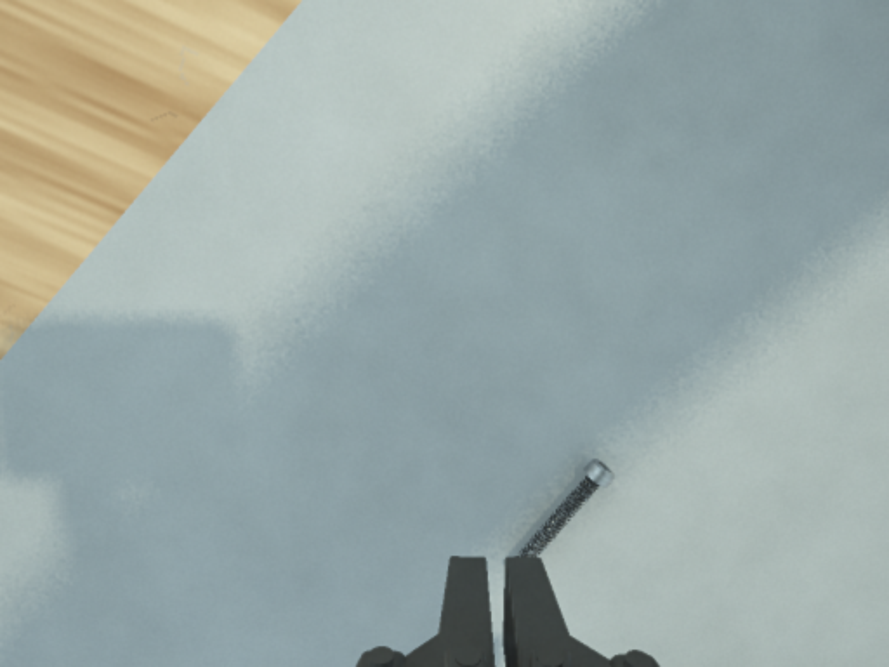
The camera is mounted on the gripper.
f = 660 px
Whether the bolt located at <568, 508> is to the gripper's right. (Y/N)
Y
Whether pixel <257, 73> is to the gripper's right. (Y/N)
N
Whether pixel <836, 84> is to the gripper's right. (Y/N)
Y
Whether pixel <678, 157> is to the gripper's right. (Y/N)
Y
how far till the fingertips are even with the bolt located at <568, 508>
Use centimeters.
2.8 cm
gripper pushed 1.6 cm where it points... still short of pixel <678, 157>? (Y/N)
Y
